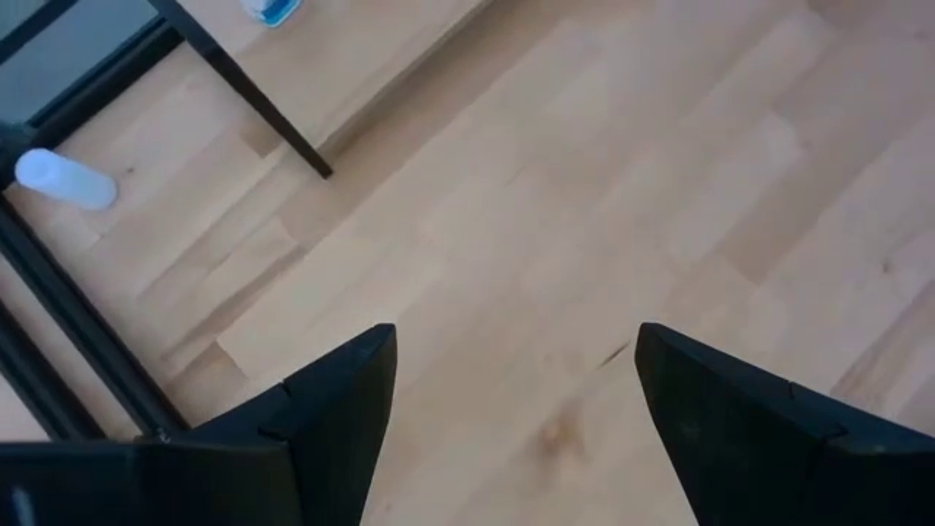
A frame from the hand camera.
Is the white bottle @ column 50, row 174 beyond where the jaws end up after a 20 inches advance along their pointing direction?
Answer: no
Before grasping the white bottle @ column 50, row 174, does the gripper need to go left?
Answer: yes
